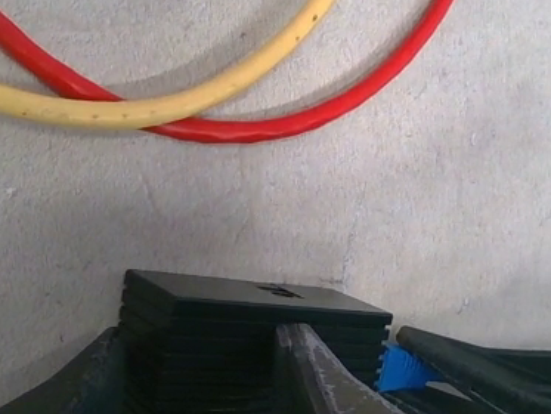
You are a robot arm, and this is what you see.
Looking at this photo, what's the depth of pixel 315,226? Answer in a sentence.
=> Pixel 315,226 has a depth from the camera of 186mm.
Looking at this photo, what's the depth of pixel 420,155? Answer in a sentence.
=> Pixel 420,155 has a depth from the camera of 207mm.
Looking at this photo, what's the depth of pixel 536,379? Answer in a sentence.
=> Pixel 536,379 has a depth from the camera of 195mm.
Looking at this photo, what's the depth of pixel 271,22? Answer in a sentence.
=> Pixel 271,22 has a depth from the camera of 171mm.
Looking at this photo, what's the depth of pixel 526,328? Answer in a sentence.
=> Pixel 526,328 has a depth from the camera of 250mm.
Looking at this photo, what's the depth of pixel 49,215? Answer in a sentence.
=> Pixel 49,215 has a depth from the camera of 143mm.
